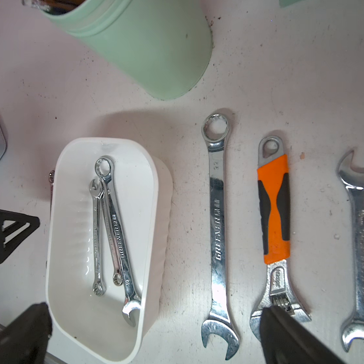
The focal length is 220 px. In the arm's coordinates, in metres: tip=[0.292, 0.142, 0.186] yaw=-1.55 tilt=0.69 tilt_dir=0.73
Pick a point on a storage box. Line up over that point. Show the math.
Storage box: pixel (69, 303)
Spot straight below the gripper: (235, 247)
Gap right in the image ≈ -0.231 m
Gap up in the image ≈ -0.093 m
Image right, in the arm's axes = (cos(yaw), sin(yaw)) = (cos(-1.55), sin(-1.55)) = (0.021, -1.000)
Image up, in the arm's axes = (-sin(yaw), cos(yaw)) = (1.000, 0.021)
Move = gap right * image right + gap up * image up = -0.231 * (0.021, -1.000) + (-0.093) * (1.000, 0.021) = (-0.098, 0.229) m
Target = tip + move = (0.292, 0.142) + (-0.098, 0.229) = (0.194, 0.371) m
Distance to move = sqrt((-0.098)^2 + 0.229^2) = 0.249 m
Already lined up (within 0.02 m)? 0.249 >= 0.02, so no
